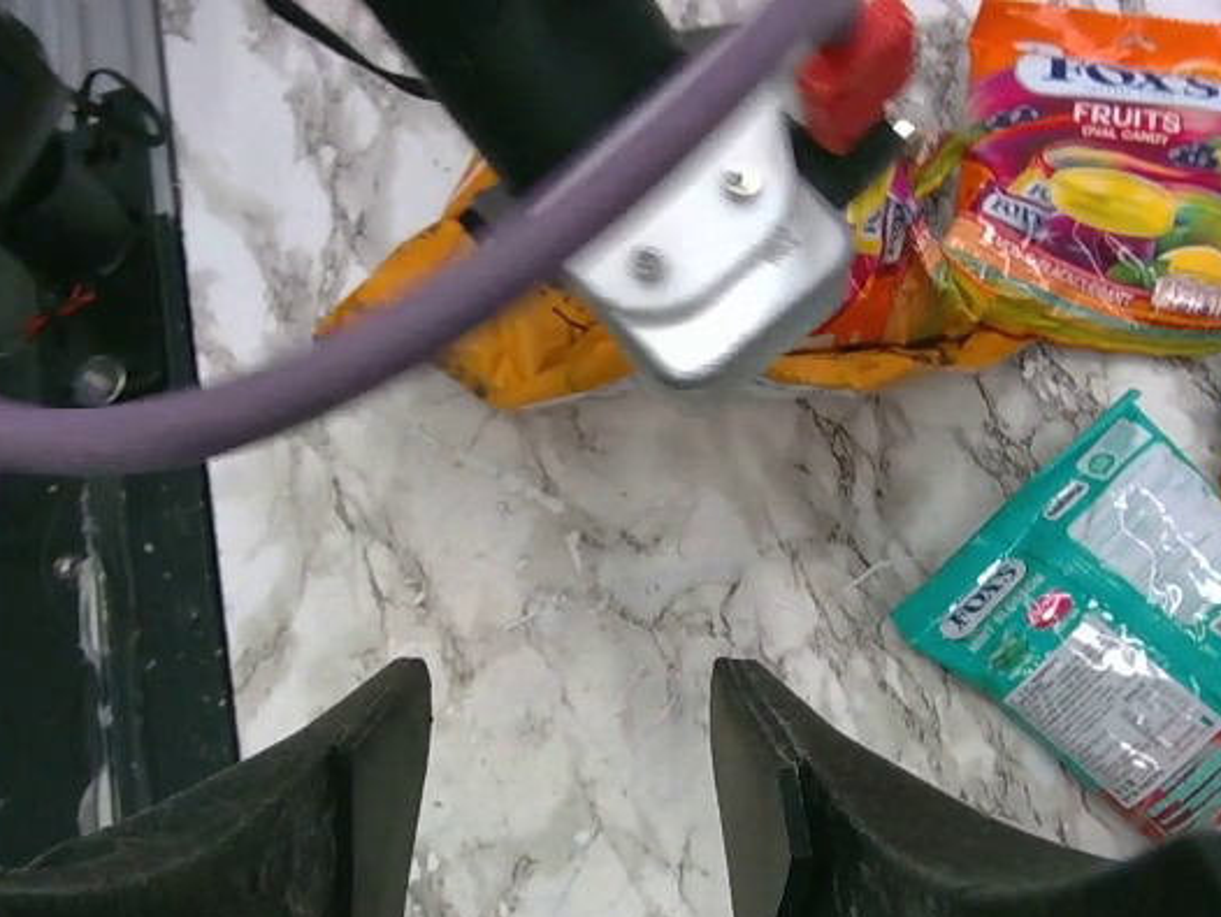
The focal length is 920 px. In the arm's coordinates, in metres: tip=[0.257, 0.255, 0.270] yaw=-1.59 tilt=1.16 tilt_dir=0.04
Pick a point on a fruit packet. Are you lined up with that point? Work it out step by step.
Fruit packet: at (1106, 161)
Where the gripper would land if it went straight down: (677, 764)
Offset right in the image ≈ 0.198 m
Offset up in the image ≈ 0.250 m
Image right, in the arm's axes = (cos(yaw), sin(yaw)) = (cos(-1.59), sin(-1.59)) = (-0.019, -1.000)
Image up, in the arm's axes = (-sin(yaw), cos(yaw)) = (1.000, -0.019)
Move = offset right × image right + offset up × image up = 0.198 × (-0.019, -1.000) + 0.250 × (1.000, -0.019) = (0.246, -0.203) m
Goal = tip + move = (0.257, 0.255) + (0.246, -0.203) = (0.503, 0.052) m
Distance to move = √(0.246² + (-0.203)²) = 0.319 m
Lined up (within 0.02 m)? 0.319 ≥ 0.02, so no
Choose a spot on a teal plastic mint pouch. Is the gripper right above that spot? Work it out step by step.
Teal plastic mint pouch: at (1115, 609)
Where the gripper would land if it went straight down: (677, 764)
Offset right in the image ≈ 0.174 m
Offset up in the image ≈ 0.052 m
Image right, in the arm's axes = (cos(yaw), sin(yaw)) = (cos(-1.59), sin(-1.59)) = (-0.019, -1.000)
Image up, in the arm's axes = (-sin(yaw), cos(yaw)) = (1.000, -0.019)
Move = offset right × image right + offset up × image up = 0.174 × (-0.019, -1.000) + 0.052 × (1.000, -0.019) = (0.049, -0.175) m
Goal = tip + move = (0.257, 0.255) + (0.049, -0.175) = (0.306, 0.080) m
Distance to move = √(0.049² + (-0.175)²) = 0.182 m
Lined up (within 0.02 m)? 0.182 ≥ 0.02, so no
